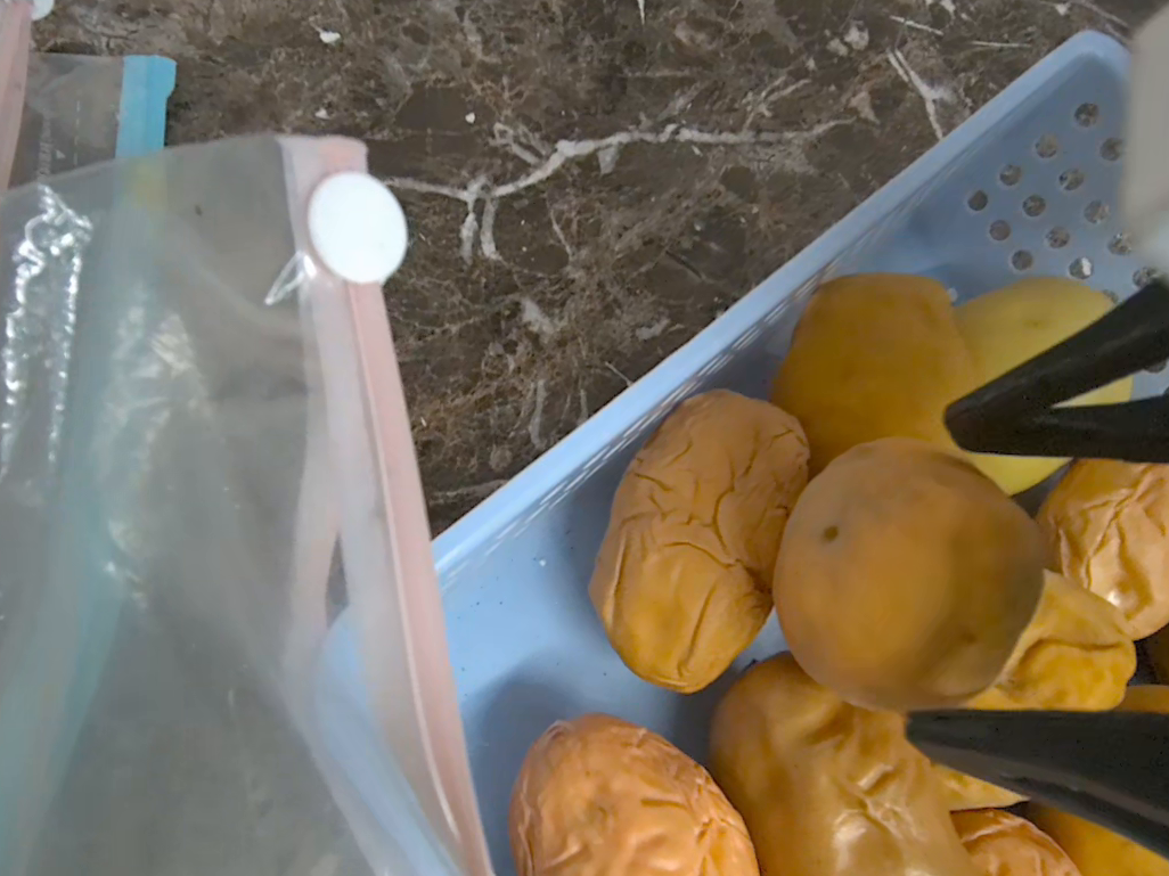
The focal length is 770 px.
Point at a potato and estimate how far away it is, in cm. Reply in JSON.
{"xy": [712, 484], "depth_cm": 21.9}
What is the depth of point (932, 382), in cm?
23.8
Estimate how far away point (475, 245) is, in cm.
27.6
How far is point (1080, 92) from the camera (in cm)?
27.1
